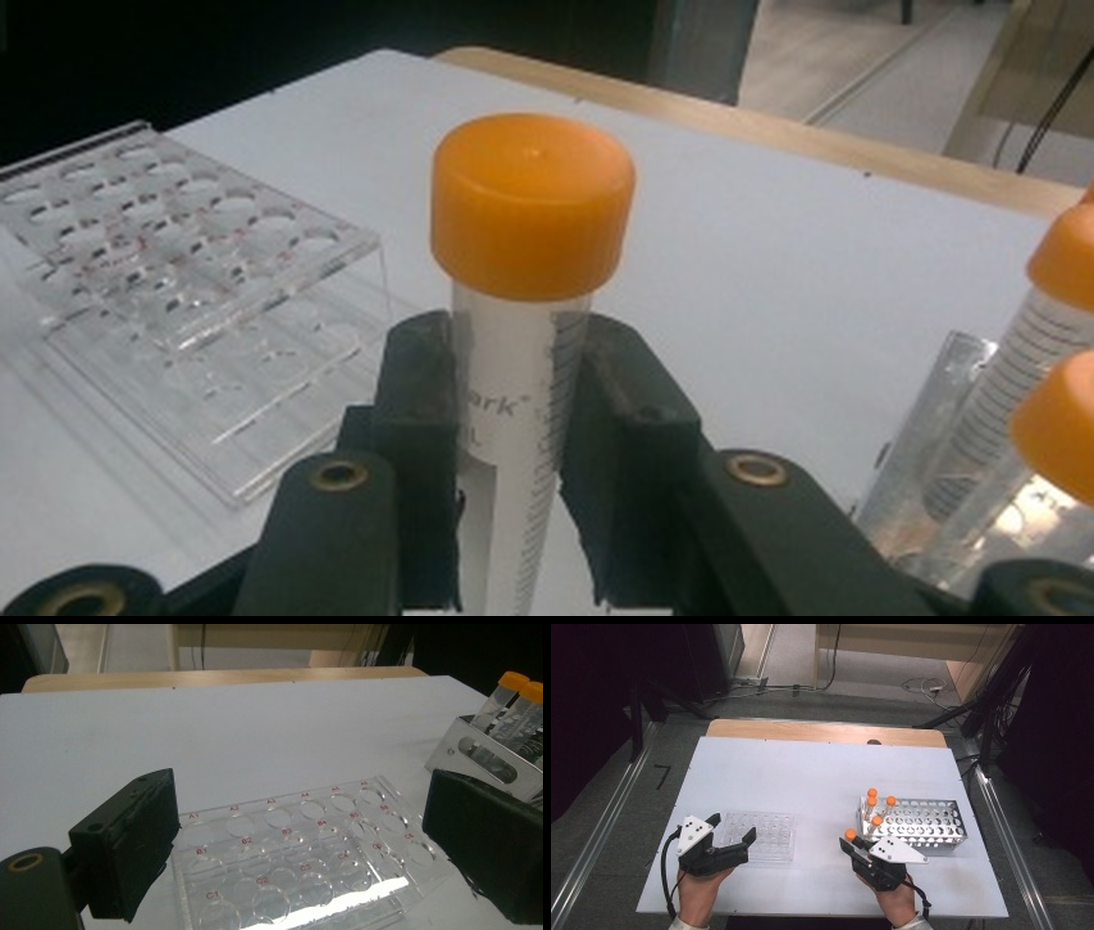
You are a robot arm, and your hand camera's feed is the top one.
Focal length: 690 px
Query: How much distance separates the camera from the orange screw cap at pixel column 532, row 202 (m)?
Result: 0.064
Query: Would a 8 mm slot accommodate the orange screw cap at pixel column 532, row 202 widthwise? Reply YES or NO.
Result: NO.
